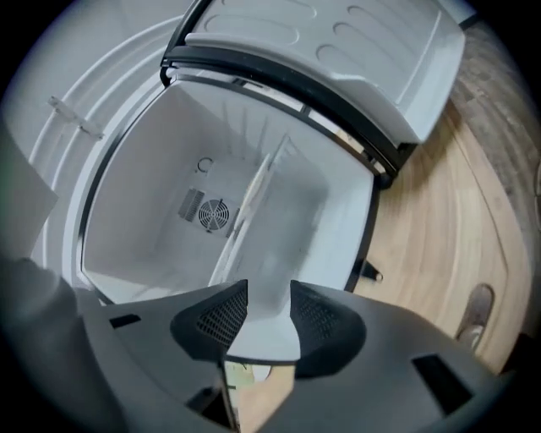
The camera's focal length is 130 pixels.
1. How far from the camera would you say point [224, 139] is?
I'd say 263 millimetres.
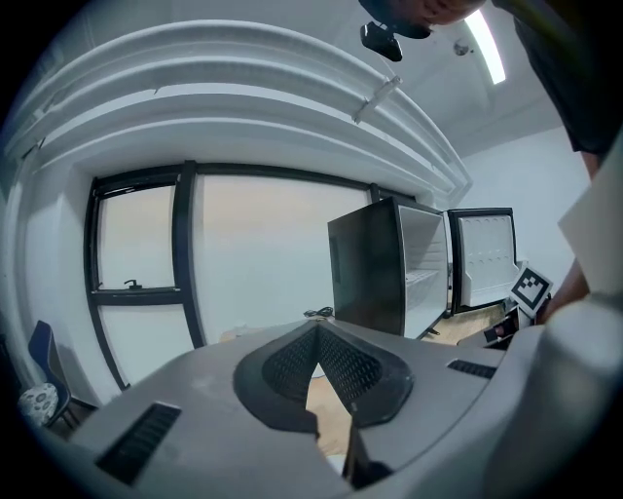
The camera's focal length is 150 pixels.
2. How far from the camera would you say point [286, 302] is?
I'd say 1029 millimetres.
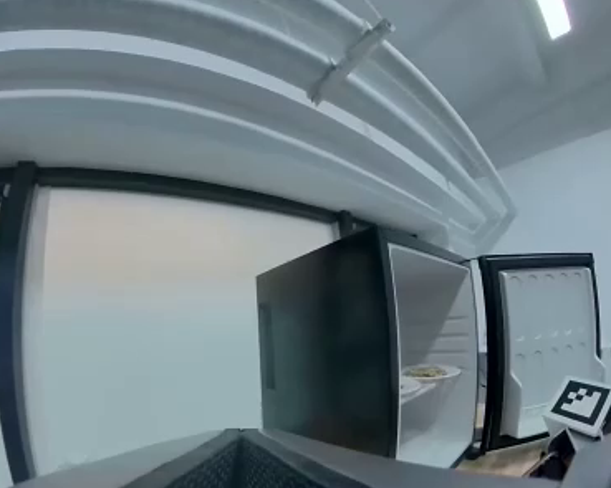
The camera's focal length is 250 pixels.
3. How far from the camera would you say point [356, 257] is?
I'd say 373 millimetres.
